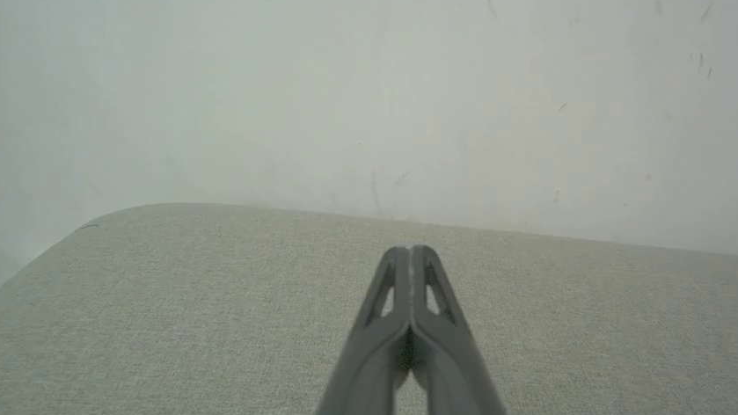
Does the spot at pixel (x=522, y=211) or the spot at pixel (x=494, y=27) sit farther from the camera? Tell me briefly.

The spot at pixel (x=522, y=211) is deeper.

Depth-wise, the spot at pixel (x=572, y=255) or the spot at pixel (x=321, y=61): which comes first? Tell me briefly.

The spot at pixel (x=572, y=255) is nearer the lens.

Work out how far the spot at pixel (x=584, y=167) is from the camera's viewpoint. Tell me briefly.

57.5 cm or so.

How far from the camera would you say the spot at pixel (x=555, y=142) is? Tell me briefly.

Close to 56.3 cm.

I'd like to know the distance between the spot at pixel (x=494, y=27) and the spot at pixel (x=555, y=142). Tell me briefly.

roughly 17.5 cm

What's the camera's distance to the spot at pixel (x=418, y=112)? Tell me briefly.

The camera is 56.1 cm from the spot at pixel (x=418, y=112).

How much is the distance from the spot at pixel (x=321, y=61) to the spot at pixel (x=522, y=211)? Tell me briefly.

About 34.5 cm, straight-line.

